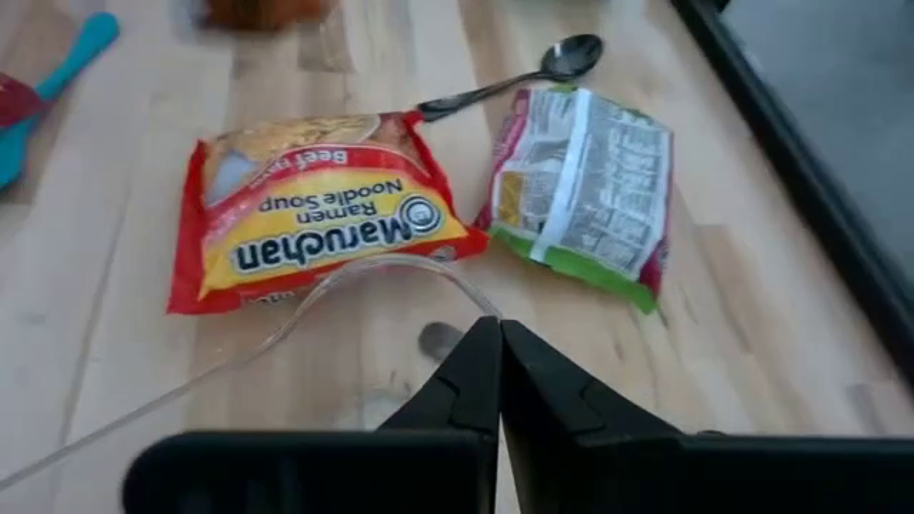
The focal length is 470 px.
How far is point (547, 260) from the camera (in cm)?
25.5
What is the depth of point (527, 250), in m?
0.254
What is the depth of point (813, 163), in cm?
34.4
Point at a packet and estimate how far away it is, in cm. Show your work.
Pixel: (319, 192)
Endpoints: (179, 232), (442, 172)
Size in the image = √((442 − 179)² + (232 − 172)²) = 270 px
True size ≈ 13.7 cm
Distance = focal length × true size ÷ size in the image = 470 × 13.7 ÷ 270 = 23.8 cm
